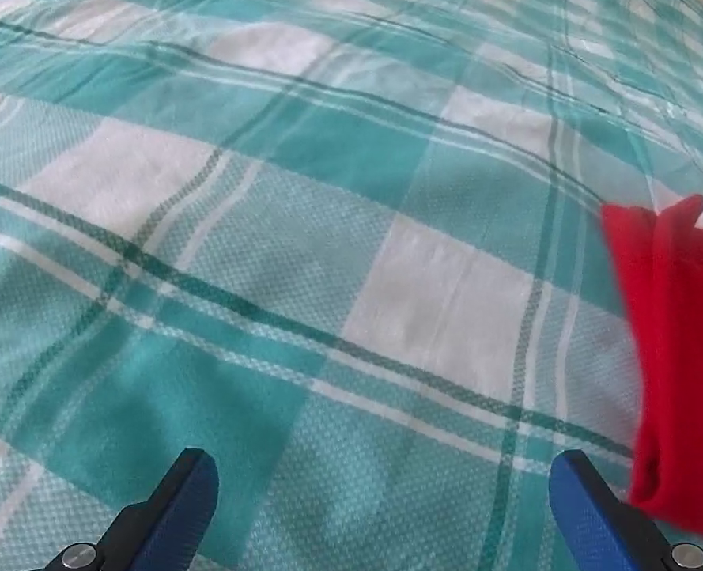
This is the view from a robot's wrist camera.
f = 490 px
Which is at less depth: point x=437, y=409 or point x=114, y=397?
point x=114, y=397
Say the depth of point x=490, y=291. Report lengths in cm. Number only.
21.5
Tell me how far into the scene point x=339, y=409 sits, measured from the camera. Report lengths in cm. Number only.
16.6
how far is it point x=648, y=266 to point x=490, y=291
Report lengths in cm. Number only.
9.6
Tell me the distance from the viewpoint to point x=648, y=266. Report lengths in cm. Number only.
22.7
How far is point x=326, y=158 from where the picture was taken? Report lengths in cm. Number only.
24.2
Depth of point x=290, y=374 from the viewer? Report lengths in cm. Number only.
17.1
